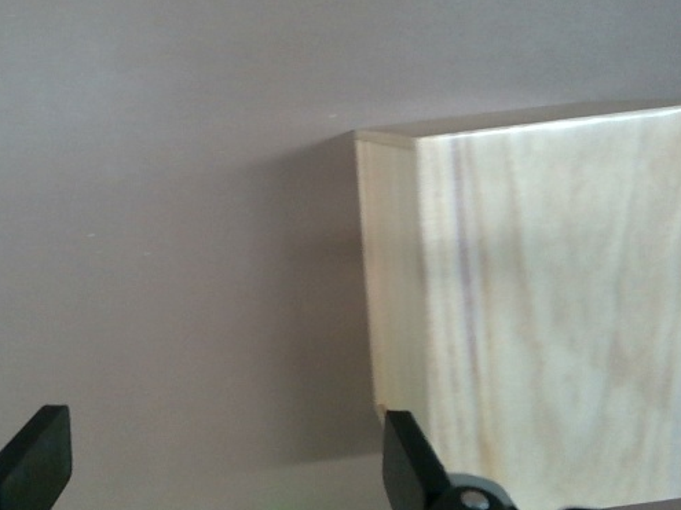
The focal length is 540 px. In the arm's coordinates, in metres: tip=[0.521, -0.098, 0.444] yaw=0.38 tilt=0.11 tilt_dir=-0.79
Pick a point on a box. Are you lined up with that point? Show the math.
Box: at (546, 303)
Going straight down, the gripper lands at: (235, 220)
Offset right in the picture ≈ 0.246 m
Offset up in the picture ≈ -0.041 m
Picture right, in the arm's axes = (cos(yaw), sin(yaw)) = (cos(0.38), sin(0.38)) = (0.929, 0.371)
Picture up, in the arm's axes = (-sin(yaw), cos(yaw)) = (-0.371, 0.929)
Move = offset right × picture right + offset up × picture up = 0.246 × (0.929, 0.371) + (-0.041) × (-0.371, 0.929) = (0.244, 0.053) m
Target = tip + move = (0.521, -0.098) + (0.244, 0.053) = (0.765, -0.045) m
Distance to move = √(0.244² + 0.053²) = 0.250 m
Lined up (within 0.02 m)? 0.250 ≥ 0.02, so no
